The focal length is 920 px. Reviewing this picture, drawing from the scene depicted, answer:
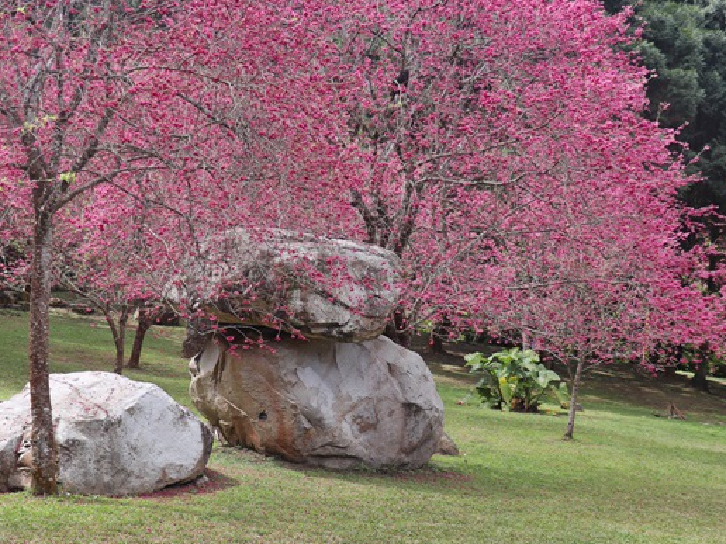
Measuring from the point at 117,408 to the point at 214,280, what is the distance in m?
2.04

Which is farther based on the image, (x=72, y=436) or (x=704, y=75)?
(x=704, y=75)

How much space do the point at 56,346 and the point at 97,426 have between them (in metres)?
12.4

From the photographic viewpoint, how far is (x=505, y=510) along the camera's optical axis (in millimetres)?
9874

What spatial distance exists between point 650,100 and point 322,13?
16137 mm

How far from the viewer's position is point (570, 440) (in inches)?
643

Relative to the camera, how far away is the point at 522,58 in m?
13.8

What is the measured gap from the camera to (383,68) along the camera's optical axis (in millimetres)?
13543

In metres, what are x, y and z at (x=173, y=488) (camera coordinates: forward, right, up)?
(8.99, -1.88, -2.15)

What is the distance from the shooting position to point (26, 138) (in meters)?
7.95

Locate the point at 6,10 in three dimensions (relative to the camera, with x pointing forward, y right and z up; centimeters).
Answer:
(760, -299, 219)

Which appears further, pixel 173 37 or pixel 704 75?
pixel 704 75

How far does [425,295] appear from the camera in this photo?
12283 millimetres

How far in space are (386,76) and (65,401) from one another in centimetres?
680

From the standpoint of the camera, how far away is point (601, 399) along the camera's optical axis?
2463cm

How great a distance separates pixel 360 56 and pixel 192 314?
4908mm

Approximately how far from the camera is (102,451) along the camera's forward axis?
27.9 ft

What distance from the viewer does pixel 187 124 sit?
10231mm

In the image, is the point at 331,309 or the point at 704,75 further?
the point at 704,75

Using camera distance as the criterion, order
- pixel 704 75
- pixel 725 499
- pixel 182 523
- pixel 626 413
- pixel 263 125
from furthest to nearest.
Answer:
pixel 704 75 > pixel 626 413 > pixel 725 499 > pixel 263 125 > pixel 182 523

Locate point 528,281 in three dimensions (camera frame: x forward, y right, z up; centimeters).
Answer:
(1670, 299, -18)

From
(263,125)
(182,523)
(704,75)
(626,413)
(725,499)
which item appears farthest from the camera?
(704,75)

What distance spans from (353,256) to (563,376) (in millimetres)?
20316
